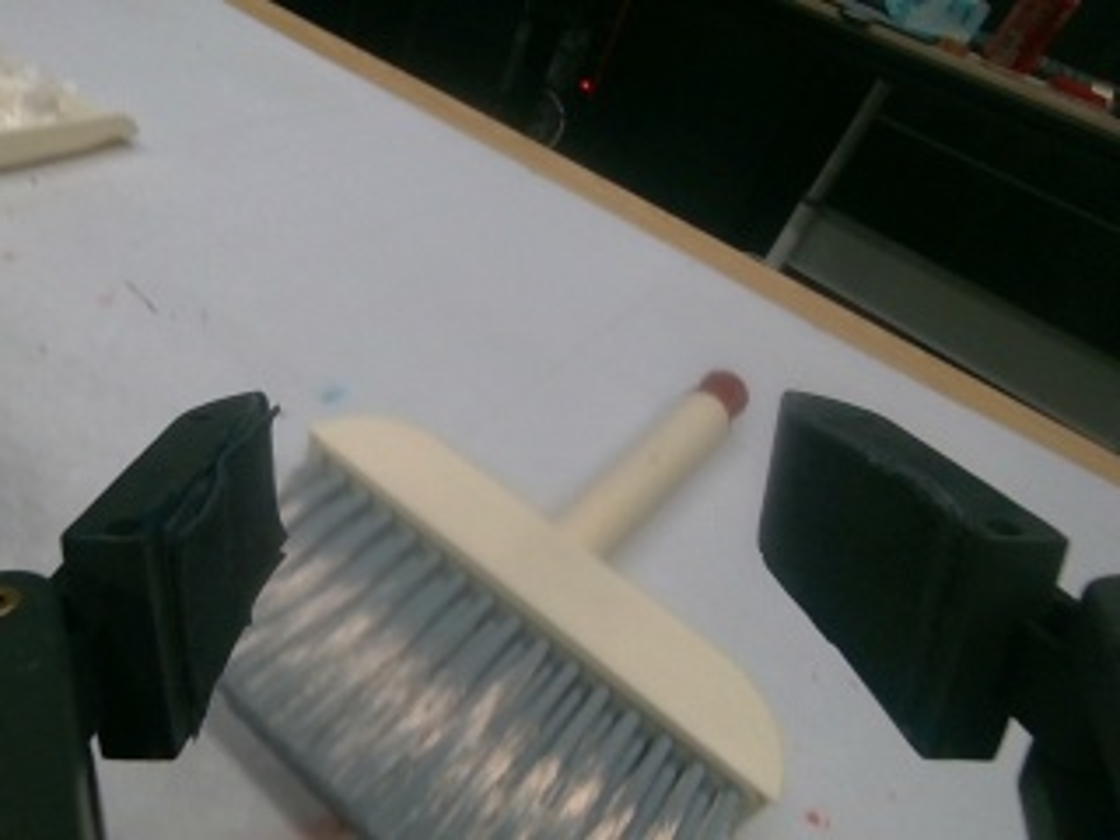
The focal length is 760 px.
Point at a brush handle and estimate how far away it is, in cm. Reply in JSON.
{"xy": [670, 449], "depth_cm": 27.5}
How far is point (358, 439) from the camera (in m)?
0.236
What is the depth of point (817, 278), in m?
1.617
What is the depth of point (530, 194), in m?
0.470
